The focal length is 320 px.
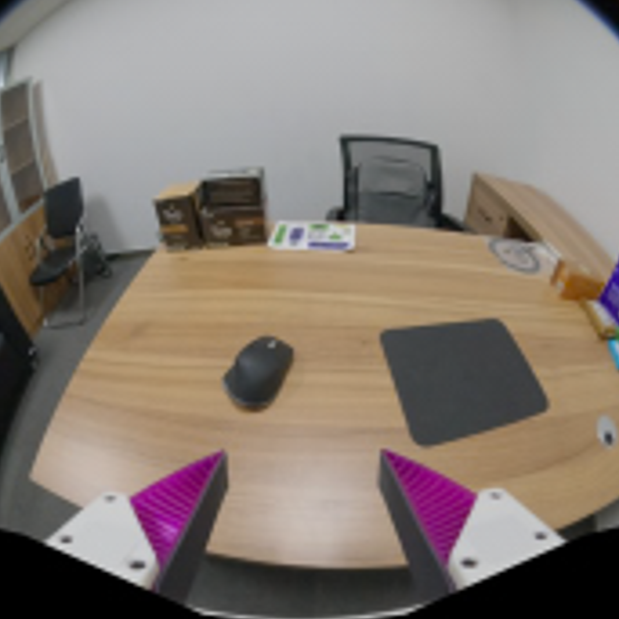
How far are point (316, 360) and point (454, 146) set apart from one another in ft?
5.731

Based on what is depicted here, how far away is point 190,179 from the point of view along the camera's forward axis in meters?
1.833

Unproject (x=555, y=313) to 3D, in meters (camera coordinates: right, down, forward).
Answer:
(0.549, -0.008, 0.546)

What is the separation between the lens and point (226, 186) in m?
0.637

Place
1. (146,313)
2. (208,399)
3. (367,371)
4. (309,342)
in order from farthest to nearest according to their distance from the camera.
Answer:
1. (146,313)
2. (309,342)
3. (367,371)
4. (208,399)

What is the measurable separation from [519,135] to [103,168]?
9.138 feet

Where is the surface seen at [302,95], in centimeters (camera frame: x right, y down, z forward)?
(-3.5, -120.9, 147.9)

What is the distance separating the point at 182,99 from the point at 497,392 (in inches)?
80.80

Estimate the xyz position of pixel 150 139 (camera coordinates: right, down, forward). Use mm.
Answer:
(-1014, -1134, 1639)

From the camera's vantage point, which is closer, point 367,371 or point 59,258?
point 367,371

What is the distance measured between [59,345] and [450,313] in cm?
206.1

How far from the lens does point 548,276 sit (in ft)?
2.137

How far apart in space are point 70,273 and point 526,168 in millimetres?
3310

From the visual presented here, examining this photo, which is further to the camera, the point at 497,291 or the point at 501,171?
the point at 501,171

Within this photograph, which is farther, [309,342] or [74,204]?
[74,204]

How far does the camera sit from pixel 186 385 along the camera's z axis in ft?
1.416

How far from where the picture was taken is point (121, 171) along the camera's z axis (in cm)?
177.5

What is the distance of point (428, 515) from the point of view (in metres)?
0.090

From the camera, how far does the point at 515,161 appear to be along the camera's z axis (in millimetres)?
1508

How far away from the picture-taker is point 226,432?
375 millimetres

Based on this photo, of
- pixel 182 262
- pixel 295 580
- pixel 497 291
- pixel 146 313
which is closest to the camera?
pixel 146 313

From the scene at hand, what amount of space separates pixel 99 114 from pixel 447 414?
247.4cm

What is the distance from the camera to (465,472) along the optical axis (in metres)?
0.321
